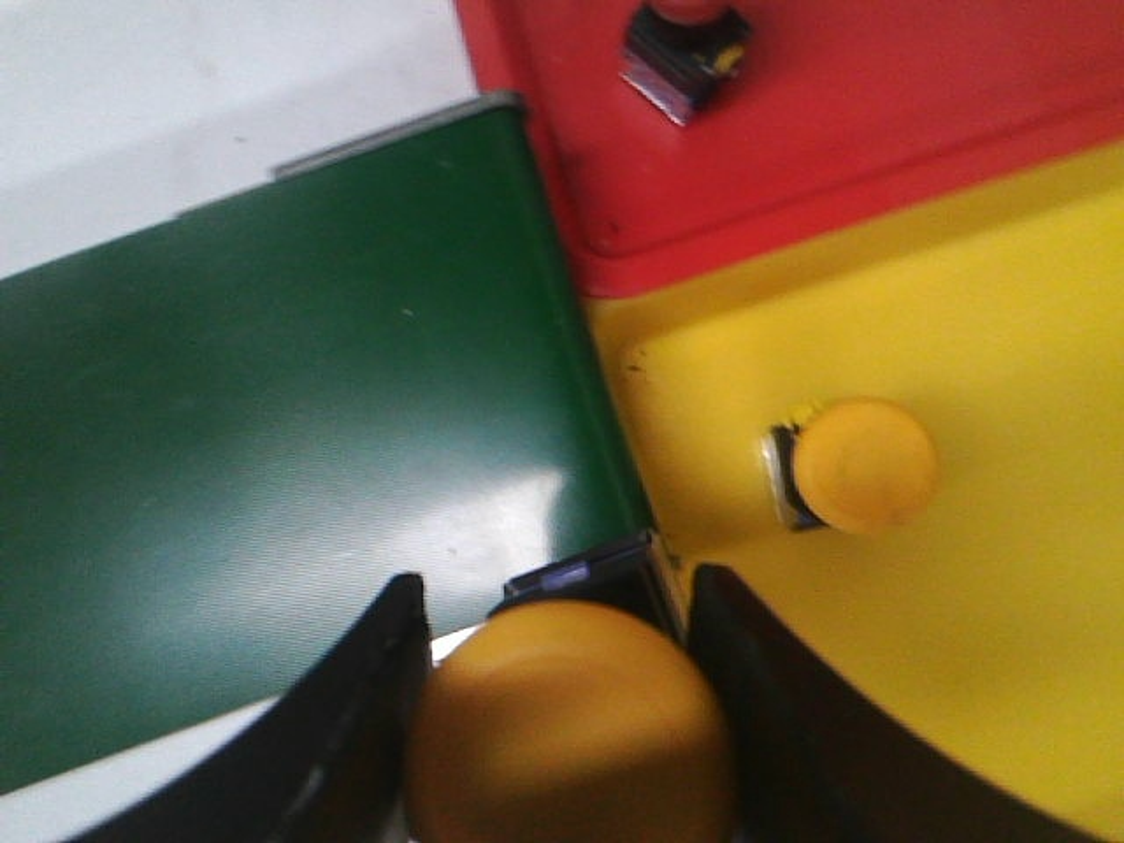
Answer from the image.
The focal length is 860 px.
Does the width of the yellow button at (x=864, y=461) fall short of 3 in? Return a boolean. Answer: True
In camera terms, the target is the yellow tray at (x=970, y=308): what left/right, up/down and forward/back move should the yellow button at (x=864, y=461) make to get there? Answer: Right: 2.6 in; up: 1.9 in; forward: 3.1 in
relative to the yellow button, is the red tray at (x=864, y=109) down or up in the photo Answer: Up
